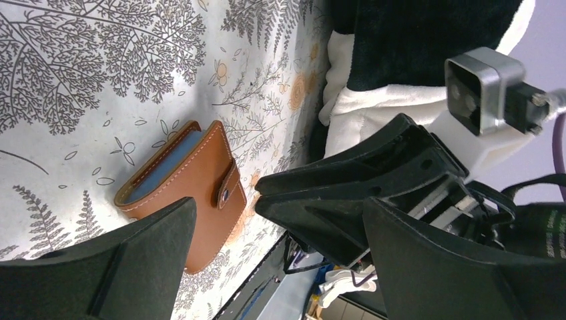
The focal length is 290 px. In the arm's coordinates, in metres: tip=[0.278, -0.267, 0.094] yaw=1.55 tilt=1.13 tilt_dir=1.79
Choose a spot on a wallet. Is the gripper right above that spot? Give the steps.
Wallet: at (191, 169)
Where the gripper would land: (187, 166)
Error right in the picture: about 0.002 m
Error up in the picture: about -0.004 m
Picture right, in the arm's axes = (cos(yaw), sin(yaw)) = (cos(1.55), sin(1.55)) = (0.021, 1.000)
Picture up, in the arm's axes = (-sin(yaw), cos(yaw)) = (-1.000, 0.021)
Move = error right * picture right + error up * picture up = 0.002 * (0.021, 1.000) + (-0.004) * (-1.000, 0.021) = (0.004, 0.002) m
Target = tip + move = (0.278, -0.267) + (0.004, 0.002) = (0.282, -0.265) m
Distance to move = sqrt(0.004^2 + 0.002^2) = 0.004 m
Lined up (within 0.02 m)? 0.004 < 0.02, so yes
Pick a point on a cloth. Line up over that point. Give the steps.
Cloth: at (121, 68)
Where the gripper would land: (187, 166)
Error right in the picture: about -0.008 m
Error up in the picture: about 0.059 m
Picture right, in the arm's axes = (cos(yaw), sin(yaw)) = (cos(1.55), sin(1.55)) = (0.021, 1.000)
Picture up, in the arm's axes = (-sin(yaw), cos(yaw)) = (-1.000, 0.021)
Move = error right * picture right + error up * picture up = -0.008 * (0.021, 1.000) + 0.059 * (-1.000, 0.021) = (-0.059, -0.007) m
Target = tip + move = (0.278, -0.267) + (-0.059, -0.007) = (0.219, -0.274) m
Distance to move = sqrt((-0.059)^2 + (-0.007)^2) = 0.059 m
Already lined up (within 0.02 m)? 0.059 >= 0.02, so no
